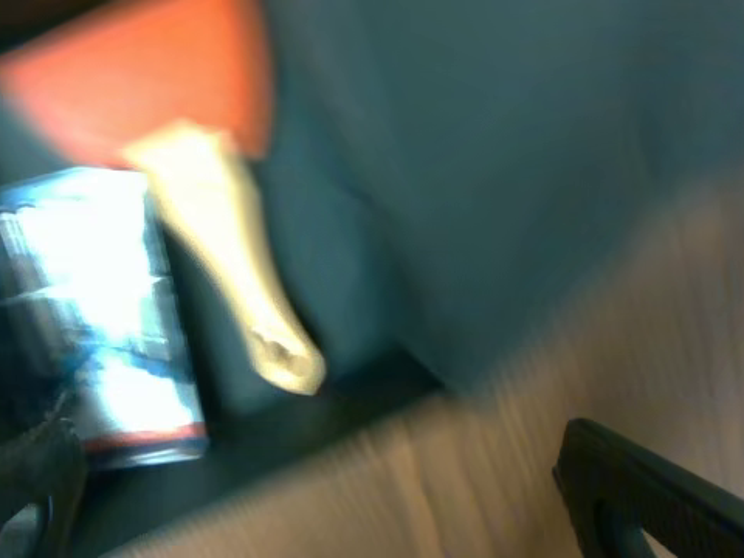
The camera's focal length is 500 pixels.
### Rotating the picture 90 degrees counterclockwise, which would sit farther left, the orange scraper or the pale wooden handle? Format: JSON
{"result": "the orange scraper"}

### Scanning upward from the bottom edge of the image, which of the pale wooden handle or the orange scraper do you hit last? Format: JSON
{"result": "the orange scraper"}

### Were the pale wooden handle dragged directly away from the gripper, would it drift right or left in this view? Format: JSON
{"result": "left"}

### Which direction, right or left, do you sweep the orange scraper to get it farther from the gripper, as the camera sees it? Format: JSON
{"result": "left"}

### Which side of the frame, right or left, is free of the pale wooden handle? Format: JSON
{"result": "right"}

